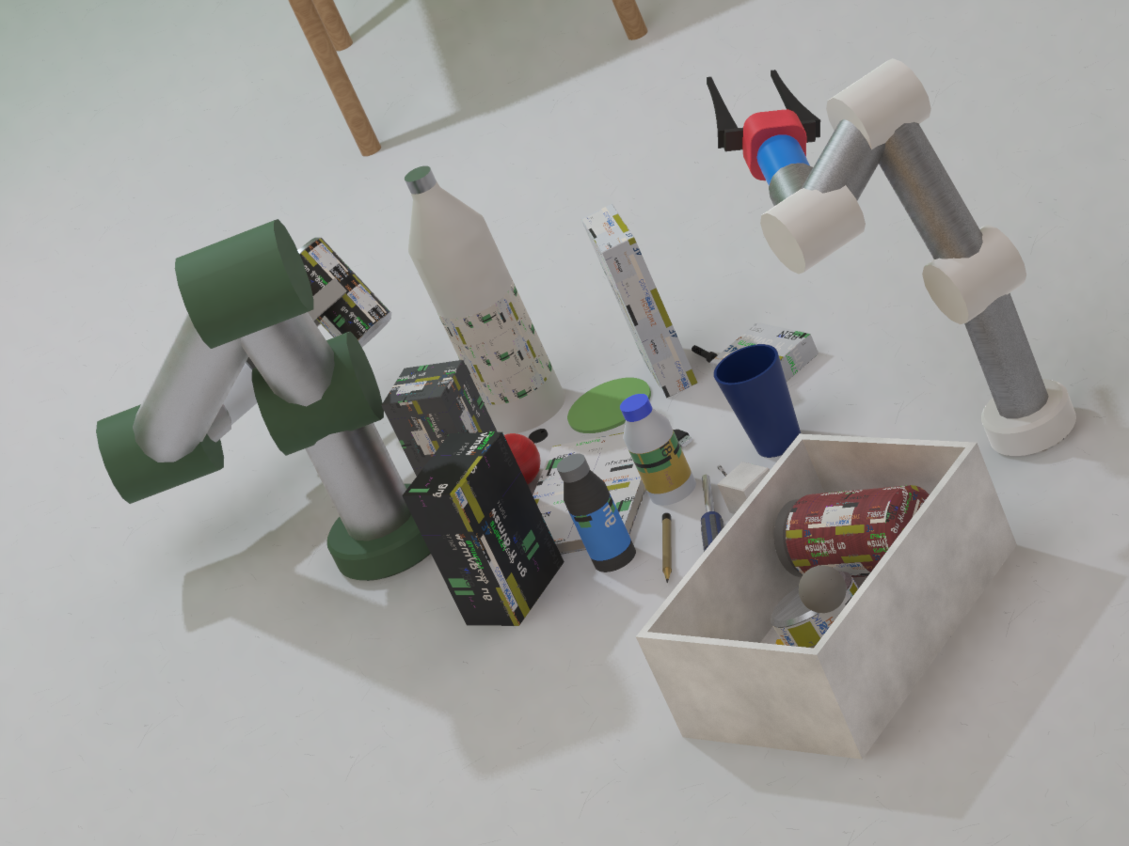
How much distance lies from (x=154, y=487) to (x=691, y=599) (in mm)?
775

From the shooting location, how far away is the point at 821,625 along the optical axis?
3046mm

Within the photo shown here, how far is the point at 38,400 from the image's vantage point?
4.193m

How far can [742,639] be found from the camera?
314.2cm

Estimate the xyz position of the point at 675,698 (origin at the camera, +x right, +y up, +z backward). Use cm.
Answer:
(10.1, -25.0, -305.9)

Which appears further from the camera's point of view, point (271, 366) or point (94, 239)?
point (94, 239)

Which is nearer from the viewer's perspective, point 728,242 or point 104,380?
point 728,242

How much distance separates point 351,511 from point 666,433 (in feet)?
1.157

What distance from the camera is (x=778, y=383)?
3.388m

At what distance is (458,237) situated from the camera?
355.4cm

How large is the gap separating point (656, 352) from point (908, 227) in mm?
341

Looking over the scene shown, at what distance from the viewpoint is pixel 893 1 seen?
420.2 cm

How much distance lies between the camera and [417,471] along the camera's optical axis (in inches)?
136.63

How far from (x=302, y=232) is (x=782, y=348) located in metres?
0.957

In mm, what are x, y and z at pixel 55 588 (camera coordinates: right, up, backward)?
(-567, -185, -3776)

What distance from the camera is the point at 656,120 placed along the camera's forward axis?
13.712 feet

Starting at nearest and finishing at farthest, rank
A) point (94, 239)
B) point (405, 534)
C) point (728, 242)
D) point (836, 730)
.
1. point (836, 730)
2. point (405, 534)
3. point (728, 242)
4. point (94, 239)
